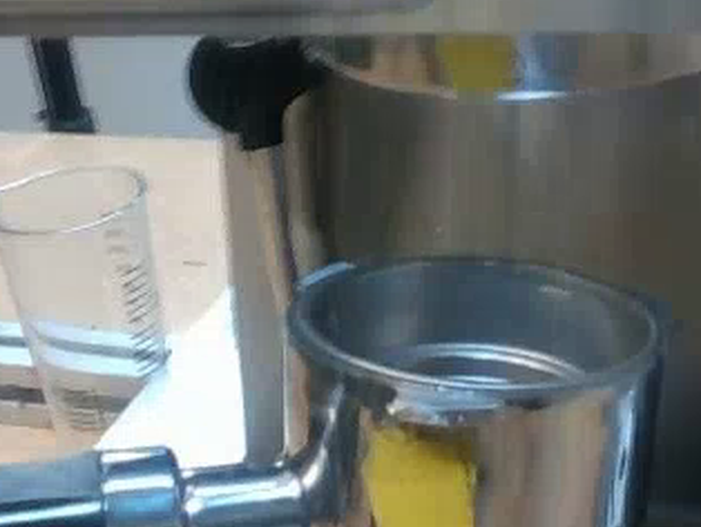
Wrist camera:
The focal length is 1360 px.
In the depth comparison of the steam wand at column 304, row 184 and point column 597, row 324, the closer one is point column 597, row 324.
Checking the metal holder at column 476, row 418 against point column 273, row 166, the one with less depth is the metal holder at column 476, row 418.
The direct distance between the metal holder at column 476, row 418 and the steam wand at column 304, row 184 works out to 16.1 cm.
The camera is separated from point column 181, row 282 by 61.8 cm.
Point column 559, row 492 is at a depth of 19.9 cm.
